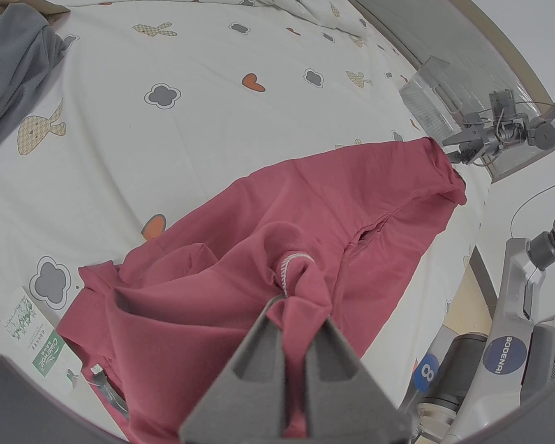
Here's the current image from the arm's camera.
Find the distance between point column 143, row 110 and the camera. 216 mm
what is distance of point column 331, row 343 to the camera 67 mm
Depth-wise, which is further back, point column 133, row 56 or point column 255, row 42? point column 255, row 42
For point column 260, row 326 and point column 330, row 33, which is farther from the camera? point column 330, row 33
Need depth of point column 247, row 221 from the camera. 201 mm
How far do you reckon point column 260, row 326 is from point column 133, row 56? 377 mm
